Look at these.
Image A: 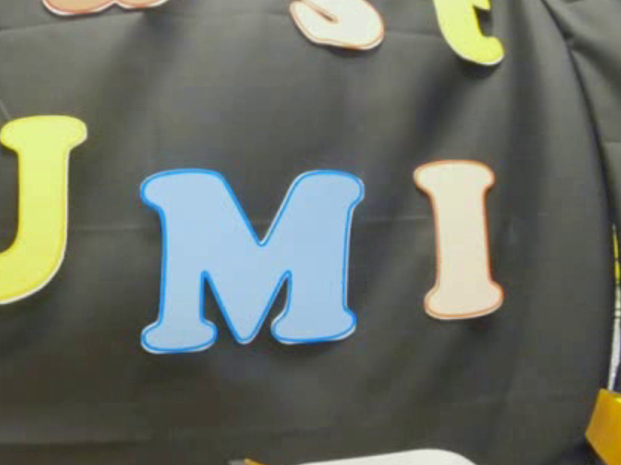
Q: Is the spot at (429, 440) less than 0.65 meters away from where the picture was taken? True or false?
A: False
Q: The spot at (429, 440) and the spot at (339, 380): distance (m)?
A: It comes to 0.274 meters.
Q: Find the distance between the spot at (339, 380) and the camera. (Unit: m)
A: It's about 0.838 meters away.
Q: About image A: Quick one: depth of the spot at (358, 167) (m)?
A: The depth is 0.893 meters.
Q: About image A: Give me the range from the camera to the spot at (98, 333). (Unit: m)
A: I'd estimate 0.689 meters.
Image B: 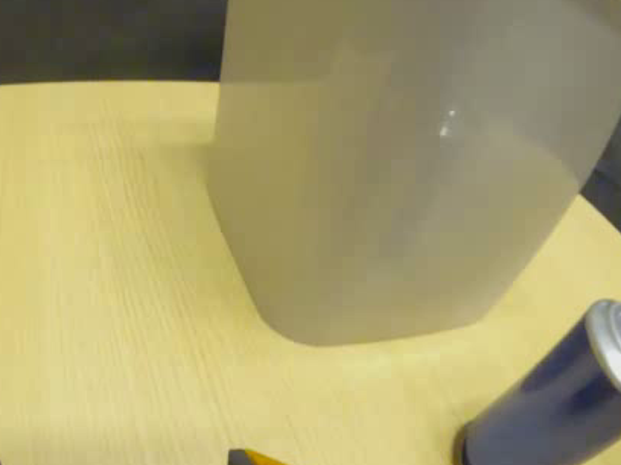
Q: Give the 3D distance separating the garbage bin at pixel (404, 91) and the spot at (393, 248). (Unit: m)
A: Around 0.080 meters, point to point.
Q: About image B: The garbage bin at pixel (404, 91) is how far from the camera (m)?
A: It's roughly 0.160 meters from the lens.
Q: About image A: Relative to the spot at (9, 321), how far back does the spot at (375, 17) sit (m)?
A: My estimate is 0.321 meters.
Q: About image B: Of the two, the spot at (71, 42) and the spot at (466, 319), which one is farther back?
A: Looks like the spot at (71, 42).
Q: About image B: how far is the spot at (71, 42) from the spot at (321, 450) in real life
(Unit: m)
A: Just about 0.601 meters.
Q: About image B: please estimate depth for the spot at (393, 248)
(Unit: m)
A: It's roughly 0.212 meters from the lens.
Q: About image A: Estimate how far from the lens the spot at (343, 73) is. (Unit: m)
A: The spot at (343, 73) sits about 0.914 meters away.
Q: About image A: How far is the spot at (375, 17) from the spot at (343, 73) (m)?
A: Somewhere around 0.191 meters.
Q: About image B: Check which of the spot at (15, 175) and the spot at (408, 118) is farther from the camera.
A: The spot at (15, 175), I'd say.
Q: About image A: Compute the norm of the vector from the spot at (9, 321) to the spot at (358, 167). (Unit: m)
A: About 0.673 meters.
